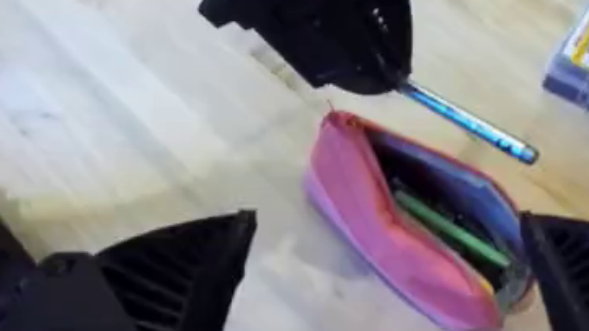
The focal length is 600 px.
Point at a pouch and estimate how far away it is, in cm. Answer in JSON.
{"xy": [464, 291], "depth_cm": 44.6}
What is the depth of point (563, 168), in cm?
59.8
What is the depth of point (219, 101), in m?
0.624
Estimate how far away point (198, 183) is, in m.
0.573
